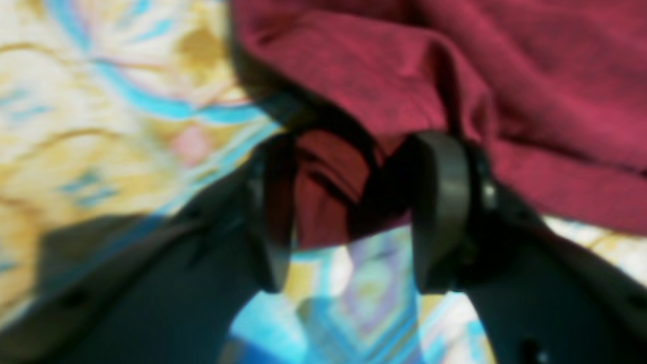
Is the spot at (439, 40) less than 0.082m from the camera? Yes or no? No
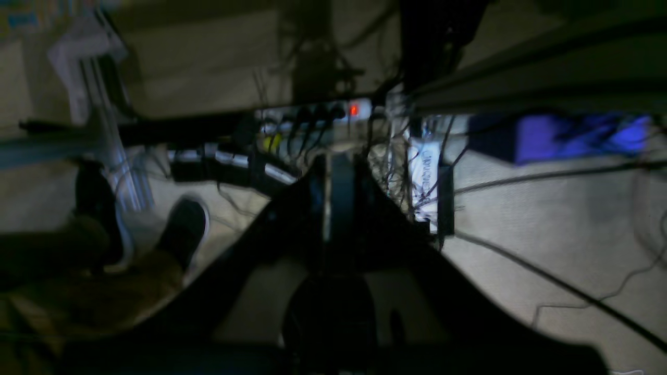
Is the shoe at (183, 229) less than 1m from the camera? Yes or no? Yes
